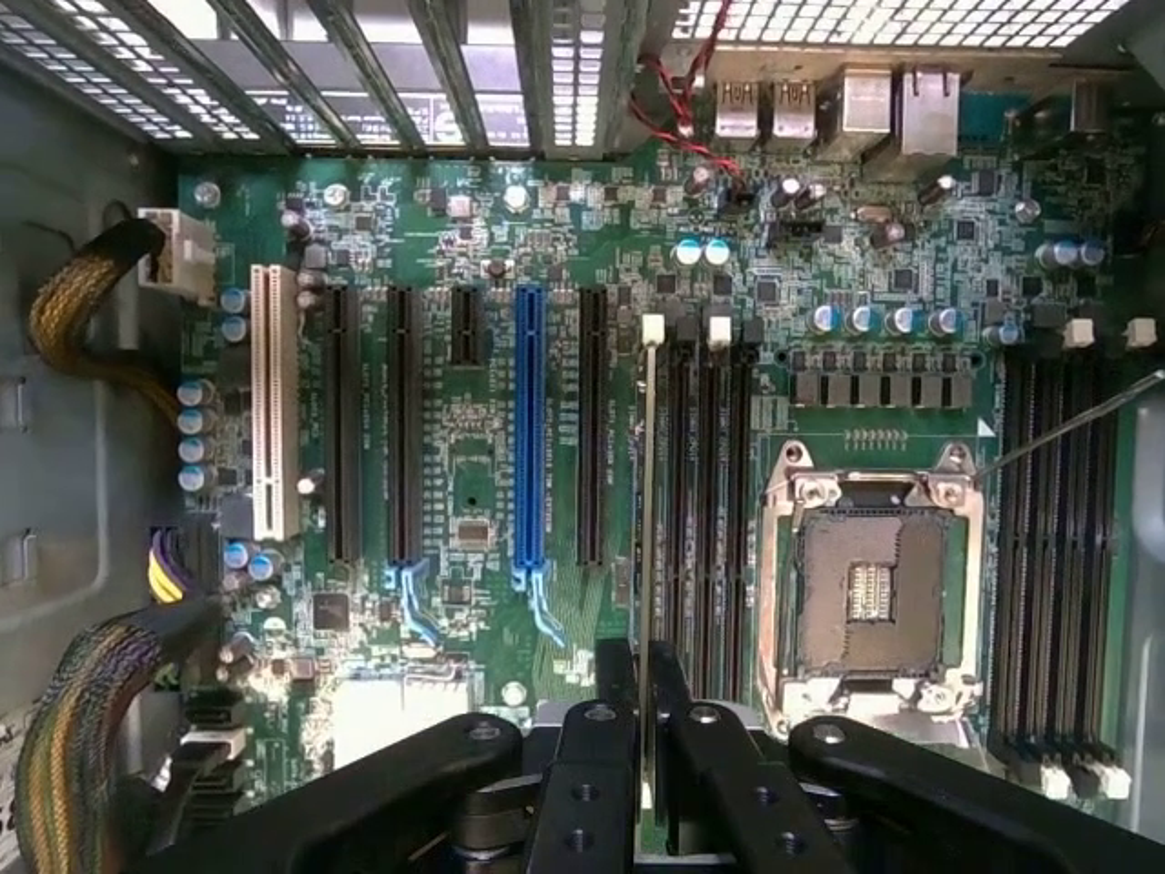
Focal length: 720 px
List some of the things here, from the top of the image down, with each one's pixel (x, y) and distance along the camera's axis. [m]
red wire: [679, 104], 0.214 m
multicolored cable bundle: [62, 312], 0.166 m
green motherboard: [536, 399], 0.228 m
multicolored cable bundle: [170, 581], 0.201 m
multicolored cable bundle: [66, 802], 0.158 m

